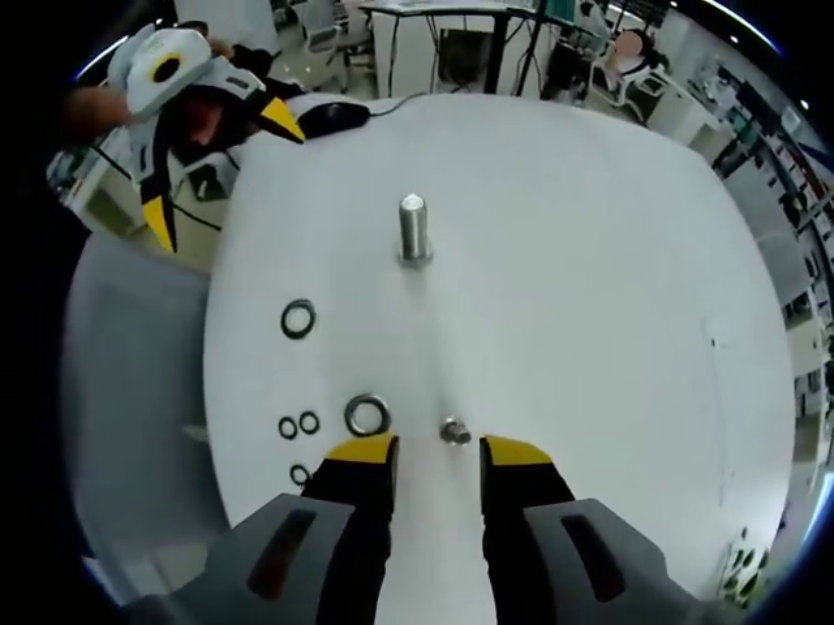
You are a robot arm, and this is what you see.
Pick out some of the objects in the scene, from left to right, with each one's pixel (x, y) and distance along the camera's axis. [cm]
- black computer mouse: [330, 117], 29.0 cm
- metal washer ring: [362, 399], 19.8 cm
- silver metal bolt: [416, 250], 21.8 cm
- silver metal bolt: [452, 430], 18.2 cm

